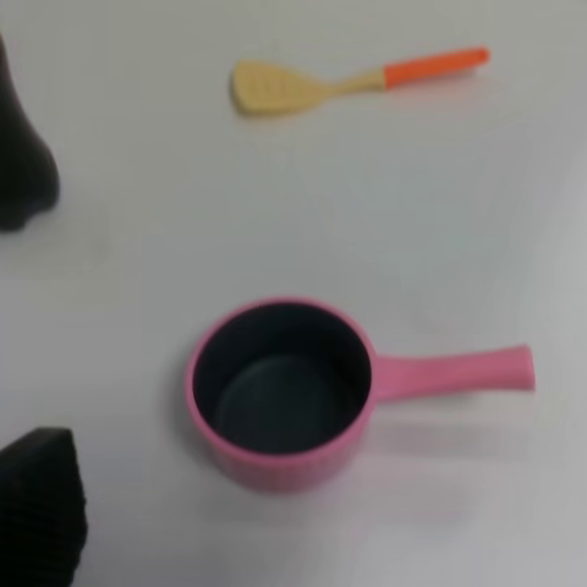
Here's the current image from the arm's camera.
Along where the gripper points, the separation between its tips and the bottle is 313mm.
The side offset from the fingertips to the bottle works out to 189mm left.
